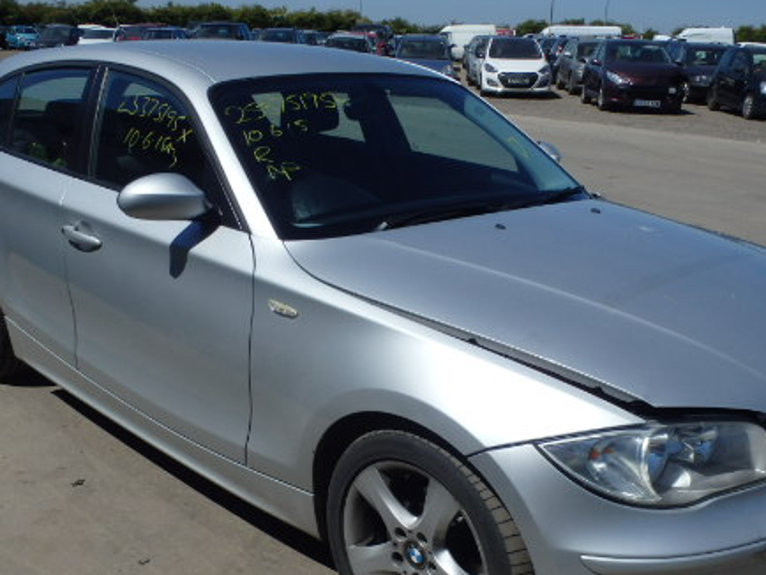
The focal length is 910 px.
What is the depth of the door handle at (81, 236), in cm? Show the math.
Edges: (62, 227), (100, 248)
Real size ≈ 13.9 cm
Size in the image = √((100 - 62)² + (248 - 227)²) = 43 px
Distance = focal length · real size / size in the image = 910 · 13.9 / 43 = 294.2 cm
